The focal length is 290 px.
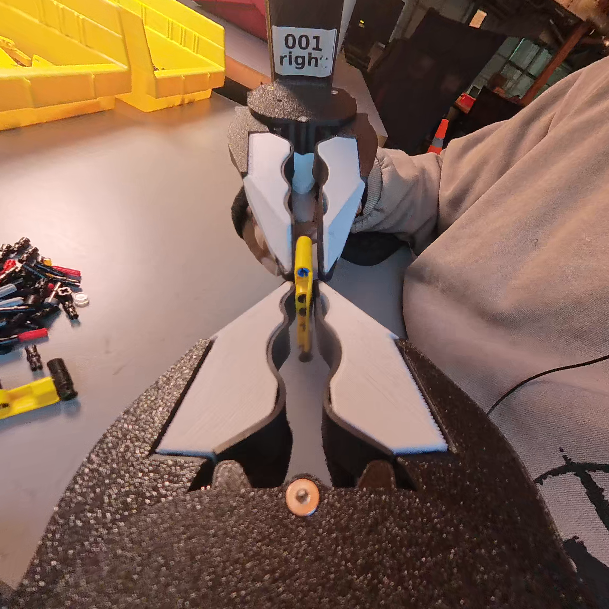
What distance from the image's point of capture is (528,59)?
4795 mm

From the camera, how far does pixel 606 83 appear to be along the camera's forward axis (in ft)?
0.730

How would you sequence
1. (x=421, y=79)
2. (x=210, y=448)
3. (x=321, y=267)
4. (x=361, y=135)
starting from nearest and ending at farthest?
1. (x=210, y=448)
2. (x=321, y=267)
3. (x=361, y=135)
4. (x=421, y=79)

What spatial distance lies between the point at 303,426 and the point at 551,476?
145 mm

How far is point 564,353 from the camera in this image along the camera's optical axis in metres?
0.174

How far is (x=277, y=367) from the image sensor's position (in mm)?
85

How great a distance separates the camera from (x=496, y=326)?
21.8cm

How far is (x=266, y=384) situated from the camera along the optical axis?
7.9cm

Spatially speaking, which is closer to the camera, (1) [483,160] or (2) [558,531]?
(2) [558,531]

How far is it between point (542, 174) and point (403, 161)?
0.469 feet

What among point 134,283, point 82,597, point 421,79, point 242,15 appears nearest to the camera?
point 82,597

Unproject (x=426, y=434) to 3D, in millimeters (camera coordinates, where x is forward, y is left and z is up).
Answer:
(66, -28, -30)

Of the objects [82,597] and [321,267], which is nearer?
[82,597]

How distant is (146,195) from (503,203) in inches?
13.36

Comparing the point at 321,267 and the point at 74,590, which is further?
the point at 321,267

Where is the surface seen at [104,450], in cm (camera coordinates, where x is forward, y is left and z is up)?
(6.4, 4.4, -3.2)

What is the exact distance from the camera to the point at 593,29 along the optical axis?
4454 millimetres

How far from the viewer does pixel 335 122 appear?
0.614 feet

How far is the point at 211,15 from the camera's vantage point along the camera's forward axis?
801 mm

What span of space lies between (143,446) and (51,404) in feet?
0.439

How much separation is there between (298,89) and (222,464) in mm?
232

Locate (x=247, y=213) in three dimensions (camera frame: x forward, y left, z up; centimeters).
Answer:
(20.4, 3.9, 6.3)

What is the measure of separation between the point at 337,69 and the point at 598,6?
20.381 feet
